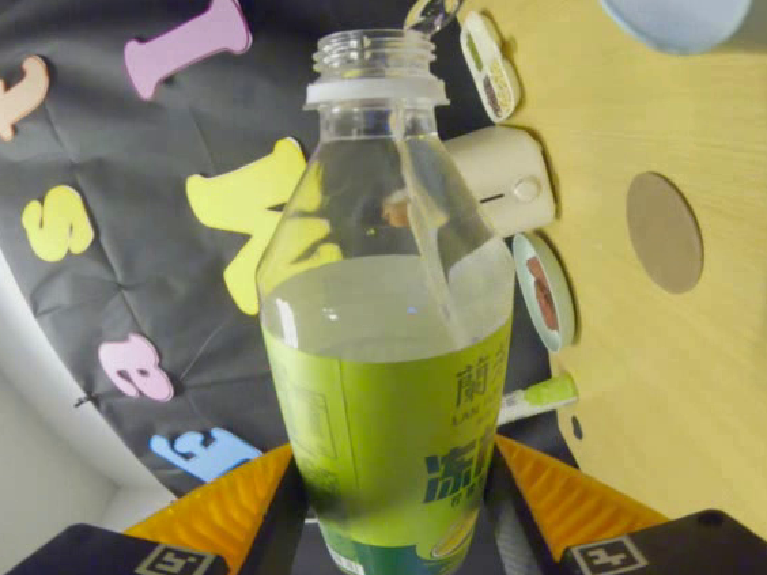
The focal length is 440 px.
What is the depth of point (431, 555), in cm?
10.5
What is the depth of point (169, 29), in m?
0.662
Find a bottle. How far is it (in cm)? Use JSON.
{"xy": [388, 279], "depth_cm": 8.1}
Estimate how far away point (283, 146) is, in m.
0.762
